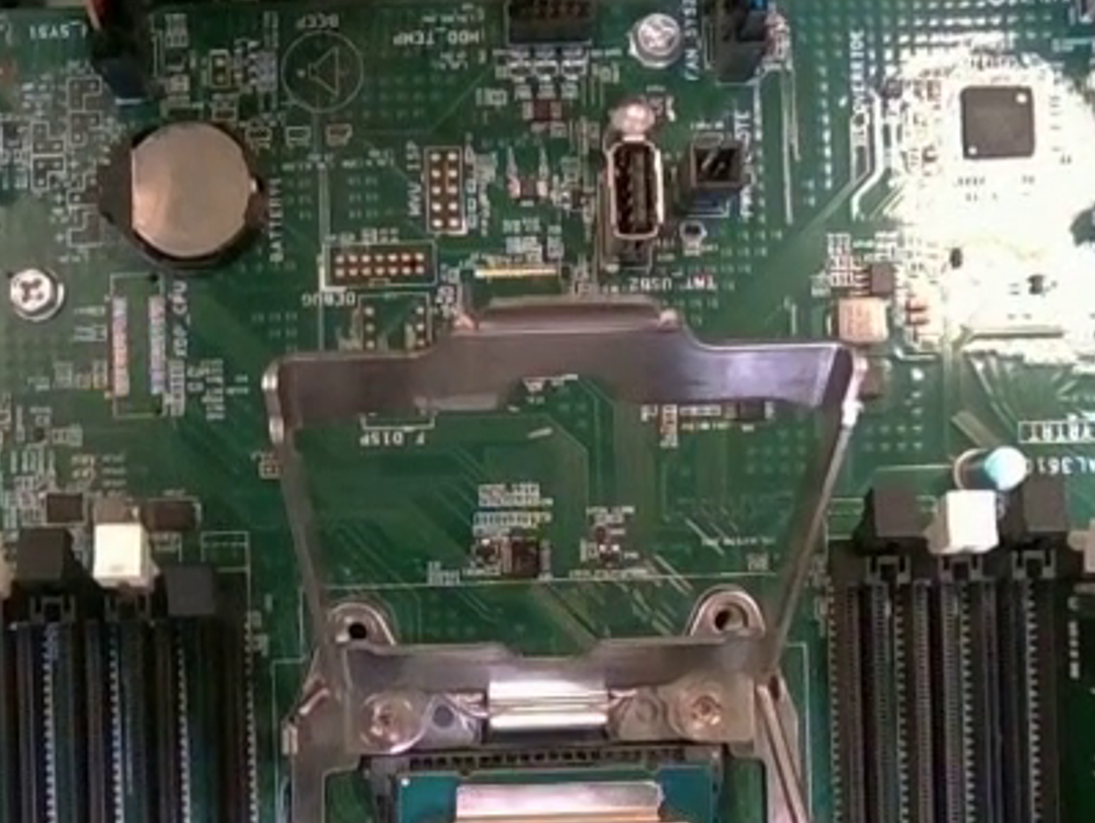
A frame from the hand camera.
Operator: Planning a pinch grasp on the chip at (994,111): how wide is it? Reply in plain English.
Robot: Side to side, the width of the chip at (994,111) is about 0.011 metres.
